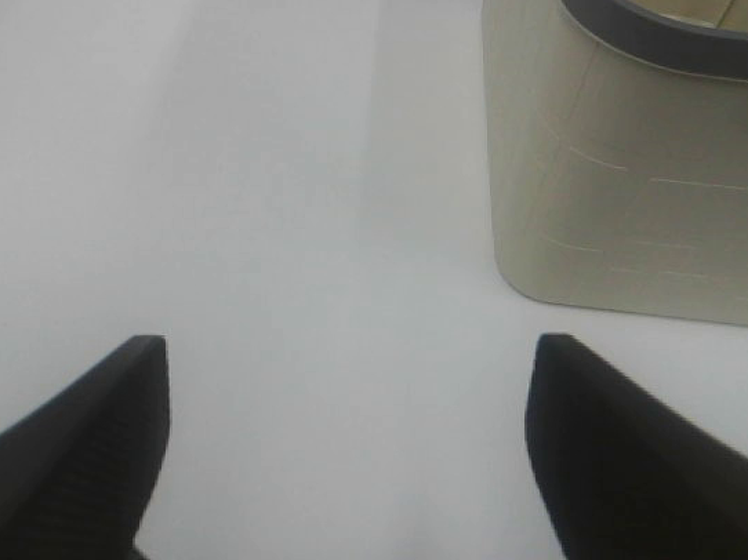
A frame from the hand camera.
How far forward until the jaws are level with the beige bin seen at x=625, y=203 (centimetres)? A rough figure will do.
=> 20cm.
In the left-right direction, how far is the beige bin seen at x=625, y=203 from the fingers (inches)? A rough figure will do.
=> 5in right.
